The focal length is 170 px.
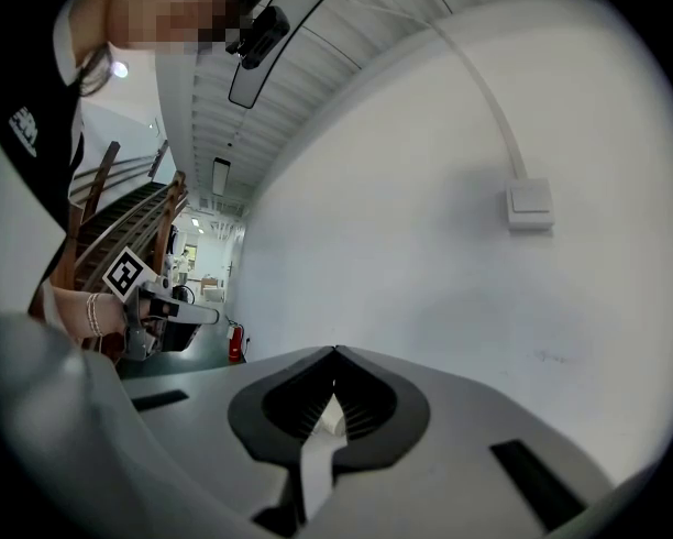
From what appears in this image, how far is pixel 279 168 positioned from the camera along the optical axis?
174.9 centimetres

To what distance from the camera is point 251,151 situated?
202.6 centimetres

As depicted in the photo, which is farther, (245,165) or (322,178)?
(245,165)

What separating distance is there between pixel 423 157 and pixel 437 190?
0.13 meters

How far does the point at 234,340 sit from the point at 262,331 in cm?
87.7

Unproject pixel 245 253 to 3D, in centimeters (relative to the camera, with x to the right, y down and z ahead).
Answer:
(-142.6, -24.7, 242.6)

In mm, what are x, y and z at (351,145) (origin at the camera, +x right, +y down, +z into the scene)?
(70, -597, 689)

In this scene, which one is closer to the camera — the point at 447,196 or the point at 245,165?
the point at 447,196

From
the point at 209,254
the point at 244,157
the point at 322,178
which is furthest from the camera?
the point at 209,254

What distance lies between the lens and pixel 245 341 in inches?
68.56

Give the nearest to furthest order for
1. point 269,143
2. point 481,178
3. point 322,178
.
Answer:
point 481,178
point 322,178
point 269,143

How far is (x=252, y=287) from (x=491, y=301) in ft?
6.30

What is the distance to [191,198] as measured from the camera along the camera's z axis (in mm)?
3838

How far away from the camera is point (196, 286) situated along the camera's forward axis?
500.4 cm

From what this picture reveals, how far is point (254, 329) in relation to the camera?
1464mm

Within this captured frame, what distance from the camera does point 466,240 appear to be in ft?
1.00

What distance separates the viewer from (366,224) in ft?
1.79

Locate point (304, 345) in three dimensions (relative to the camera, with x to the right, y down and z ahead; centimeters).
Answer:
(-15.4, 36.2, 74.2)

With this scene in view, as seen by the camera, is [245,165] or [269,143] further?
[245,165]

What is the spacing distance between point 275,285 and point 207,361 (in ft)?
6.41

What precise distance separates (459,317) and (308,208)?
34.51 inches

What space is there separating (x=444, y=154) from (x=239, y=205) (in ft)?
17.39

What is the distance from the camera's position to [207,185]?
3.25 metres
